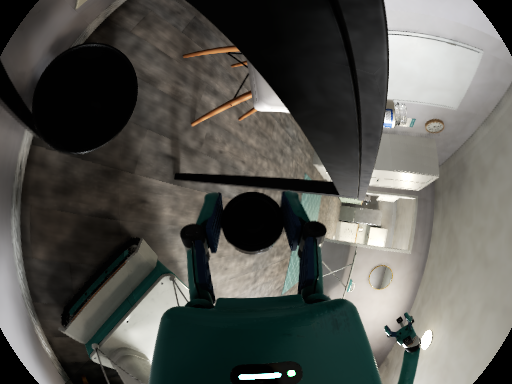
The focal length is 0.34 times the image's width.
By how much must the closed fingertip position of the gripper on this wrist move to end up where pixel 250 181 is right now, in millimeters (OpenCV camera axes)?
(-13, -47, 364)

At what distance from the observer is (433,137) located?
1.510 m

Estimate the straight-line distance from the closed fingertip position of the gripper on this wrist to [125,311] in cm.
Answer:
61.9

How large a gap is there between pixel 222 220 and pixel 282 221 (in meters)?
0.046

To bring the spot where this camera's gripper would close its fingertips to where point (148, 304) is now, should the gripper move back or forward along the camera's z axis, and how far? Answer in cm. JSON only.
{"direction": "forward", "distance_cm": 29.6}

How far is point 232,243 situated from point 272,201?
0.046 meters

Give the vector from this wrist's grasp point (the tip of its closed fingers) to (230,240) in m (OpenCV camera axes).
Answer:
(-0.016, 0.019, -0.011)

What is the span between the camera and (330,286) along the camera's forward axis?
3.232 metres

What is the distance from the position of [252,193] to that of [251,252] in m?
0.047

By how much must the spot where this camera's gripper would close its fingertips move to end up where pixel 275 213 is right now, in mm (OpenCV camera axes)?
(18, 0, 1)

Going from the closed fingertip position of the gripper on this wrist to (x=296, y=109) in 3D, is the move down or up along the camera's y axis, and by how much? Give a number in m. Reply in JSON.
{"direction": "up", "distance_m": 0.067}

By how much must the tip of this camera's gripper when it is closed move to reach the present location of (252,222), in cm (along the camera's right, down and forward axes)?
(0.0, 0.7, -0.4)

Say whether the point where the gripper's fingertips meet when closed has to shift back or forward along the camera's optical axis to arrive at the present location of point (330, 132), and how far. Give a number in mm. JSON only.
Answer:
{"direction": "back", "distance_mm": 21}

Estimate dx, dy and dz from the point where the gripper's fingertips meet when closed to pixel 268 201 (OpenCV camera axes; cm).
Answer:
(1.3, -0.9, 0.4)

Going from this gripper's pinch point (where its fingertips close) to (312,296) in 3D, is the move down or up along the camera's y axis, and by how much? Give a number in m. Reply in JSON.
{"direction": "down", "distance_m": 0.027}

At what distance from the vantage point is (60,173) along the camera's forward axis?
1.036ft

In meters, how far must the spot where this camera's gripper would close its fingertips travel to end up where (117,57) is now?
0.513

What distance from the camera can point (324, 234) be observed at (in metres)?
0.096

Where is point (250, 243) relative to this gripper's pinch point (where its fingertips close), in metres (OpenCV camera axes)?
(-0.001, 0.021, -0.010)

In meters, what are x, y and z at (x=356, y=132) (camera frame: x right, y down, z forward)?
(0.070, -0.041, 0.103)
